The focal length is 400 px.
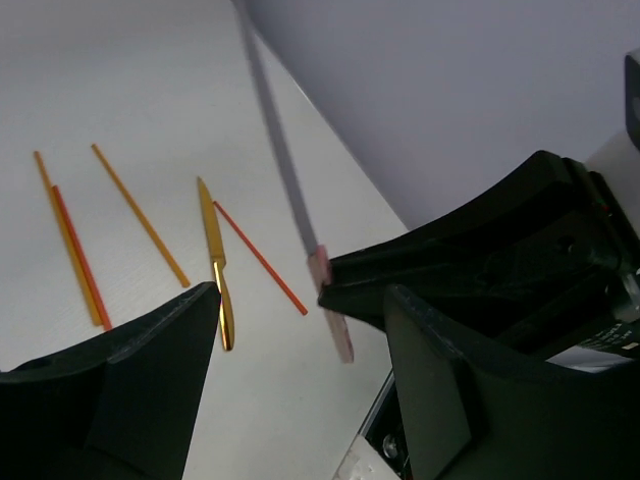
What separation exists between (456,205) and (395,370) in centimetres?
61.4

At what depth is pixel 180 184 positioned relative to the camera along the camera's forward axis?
479 millimetres

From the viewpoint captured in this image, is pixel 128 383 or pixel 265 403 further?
pixel 265 403

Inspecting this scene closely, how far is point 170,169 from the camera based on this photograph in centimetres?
47.8

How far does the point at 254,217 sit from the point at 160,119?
16.7 centimetres

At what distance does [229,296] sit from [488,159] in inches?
17.61

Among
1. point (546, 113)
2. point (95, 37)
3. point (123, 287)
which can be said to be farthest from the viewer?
point (546, 113)

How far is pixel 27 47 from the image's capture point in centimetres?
42.5

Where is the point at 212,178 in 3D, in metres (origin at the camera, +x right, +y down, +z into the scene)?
(-0.138, -0.078, 0.509)

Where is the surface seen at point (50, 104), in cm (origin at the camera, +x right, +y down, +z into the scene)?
(-28.7, -14.4, 41.9)

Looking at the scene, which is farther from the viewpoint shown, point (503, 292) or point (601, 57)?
point (601, 57)

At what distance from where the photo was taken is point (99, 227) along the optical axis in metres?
0.406

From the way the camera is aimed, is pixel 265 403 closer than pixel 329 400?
Yes

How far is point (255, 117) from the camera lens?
1.934 ft

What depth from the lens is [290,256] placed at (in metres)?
0.540

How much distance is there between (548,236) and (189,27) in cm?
59.0

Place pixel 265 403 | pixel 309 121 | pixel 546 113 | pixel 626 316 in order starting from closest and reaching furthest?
pixel 626 316, pixel 265 403, pixel 546 113, pixel 309 121

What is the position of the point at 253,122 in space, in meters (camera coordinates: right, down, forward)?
(-0.098, -0.172, 0.585)

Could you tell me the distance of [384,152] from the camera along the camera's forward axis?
71.2 centimetres

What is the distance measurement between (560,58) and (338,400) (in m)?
0.523

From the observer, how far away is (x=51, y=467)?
0.061m

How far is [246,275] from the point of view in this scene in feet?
1.606

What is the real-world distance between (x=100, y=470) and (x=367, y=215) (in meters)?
0.610
